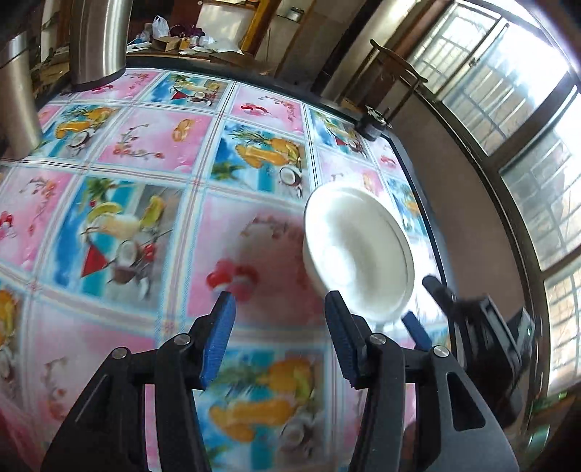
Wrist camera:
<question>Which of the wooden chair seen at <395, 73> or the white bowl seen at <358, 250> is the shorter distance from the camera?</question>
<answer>the white bowl</answer>
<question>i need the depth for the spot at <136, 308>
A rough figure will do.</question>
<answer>approximately 15 cm</answer>
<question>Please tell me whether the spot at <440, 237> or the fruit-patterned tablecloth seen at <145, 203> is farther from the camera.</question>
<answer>the spot at <440, 237></answer>
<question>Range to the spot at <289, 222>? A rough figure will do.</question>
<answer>approximately 24 cm</answer>
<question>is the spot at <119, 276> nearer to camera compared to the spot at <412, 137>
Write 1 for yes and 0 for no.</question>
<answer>1</answer>
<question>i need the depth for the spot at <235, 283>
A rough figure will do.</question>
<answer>approximately 19 cm</answer>
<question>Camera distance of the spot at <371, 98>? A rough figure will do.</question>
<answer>approximately 120 cm</answer>
